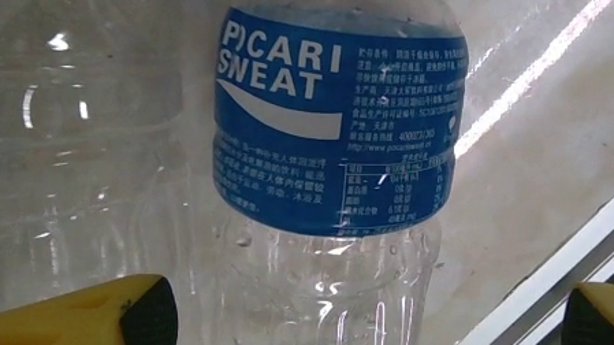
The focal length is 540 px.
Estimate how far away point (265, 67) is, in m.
0.11
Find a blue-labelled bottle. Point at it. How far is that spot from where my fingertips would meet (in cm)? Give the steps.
Where the fingertips would meet: at (370, 305), depth ~ 9.4 cm
Blue-labelled bottle: at (335, 132), depth ~ 11.2 cm
Forward = object depth - fingertip depth = 11.2 - 9.4 = 1.8 cm
Right of the fingertips ~ -0.7 cm
Down from the fingertips ~ -2.9 cm
Straight-line distance = sqrt(forward**2 + right**2 + down**2) = sqrt(1.8**2 + (-0.7)**2 + (-2.9)**2) = 3.5 cm
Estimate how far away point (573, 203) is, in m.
0.20
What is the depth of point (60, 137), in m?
0.12
